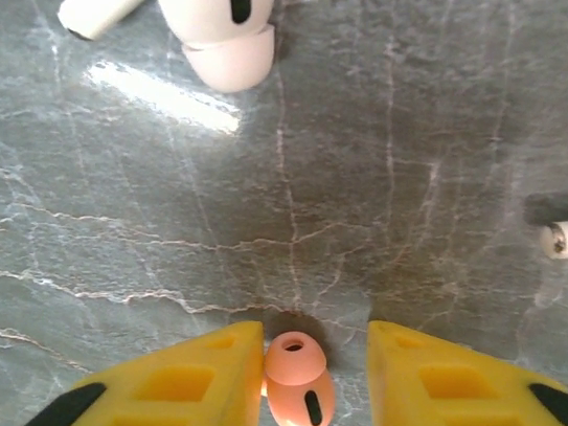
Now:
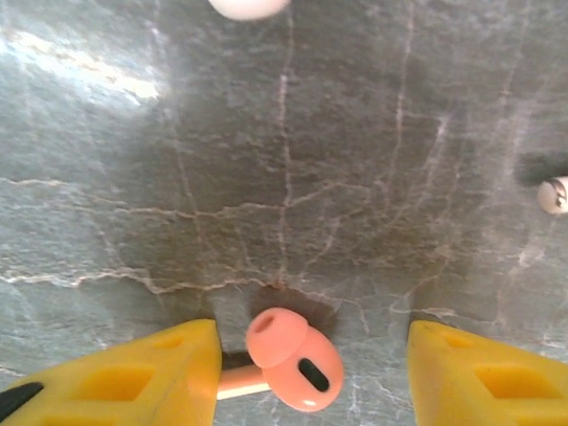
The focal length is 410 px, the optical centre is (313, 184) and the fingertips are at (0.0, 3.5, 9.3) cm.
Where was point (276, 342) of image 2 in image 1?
[292, 365]
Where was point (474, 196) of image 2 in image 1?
[476, 236]
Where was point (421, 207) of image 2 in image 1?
[422, 246]
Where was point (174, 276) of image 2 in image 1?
[203, 299]
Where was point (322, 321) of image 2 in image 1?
[338, 347]
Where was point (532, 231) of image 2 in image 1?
[545, 273]
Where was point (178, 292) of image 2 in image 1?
[208, 313]
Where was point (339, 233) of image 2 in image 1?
[345, 268]
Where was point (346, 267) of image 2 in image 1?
[356, 298]
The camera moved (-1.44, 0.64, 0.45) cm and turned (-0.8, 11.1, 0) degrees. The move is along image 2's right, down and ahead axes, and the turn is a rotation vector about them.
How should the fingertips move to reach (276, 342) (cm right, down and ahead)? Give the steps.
Match in image 1: (292, 365)
Lens distortion: small
With the camera's turn undone = (292, 365) rotated by (0.8, -11.1, 0) degrees = (211, 363)
Shift in x = 211 - 276 = -65 px
Pixels from centre = 211 - 313 = -102 px
Depth = (focal length × move right - pixels from centre × move ahead) / shift = (410 × (-1.44) - (-102) × 0.45) / (-65) = (-590.4 - (-45.9)) / (-65) = -544.5 / (-65) = 8.4 cm
Right of the camera = (x - centre x) × depth / focal length = (276 - 313) × 8.4 / 410 = -0.8 cm
Down from the camera = (y - centre y) × depth / focal length = (342 - 184) × 8.4 / 410 = 3.2 cm
Offset = (right, down, depth) - fingertips = (-0.8, 3.2, 8.4) - (0.0, 3.5, 9.3) = (-0.8, -0.3, -0.9) cm
Would closing now pinch that exact spot? yes
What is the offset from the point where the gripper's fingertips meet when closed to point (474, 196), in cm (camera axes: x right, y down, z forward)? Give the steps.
Match in image 1: (476, 236)
Lens distortion: small
With the camera's turn undone = (476, 236) rotated by (0.8, -11.1, 0) degrees = (389, 227)
Shift in x = 389 - 474 = -85 px
Pixels from centre = 389 - 313 = 76 px
Depth = (focal length × move right - pixels from centre × move ahead) / shift = (410 × (-1.44) - 76 × 0.45) / (-85) = (-590.4 - 34.2) / (-85) = -624.6 / (-85) = 7.3 cm
Right of the camera = (x - centre x) × depth / focal length = (474 - 313) × 7.3 / 410 = 2.9 cm
Down from the camera = (y - centre y) × depth / focal length = (196 - 184) × 7.3 / 410 = 0.2 cm
Offset = (right, down, depth) - fingertips = (2.9, 0.2, 7.3) - (0.0, 3.5, 9.3) = (2.9, -3.3, -2.0) cm
Would closing now pinch that exact spot? no
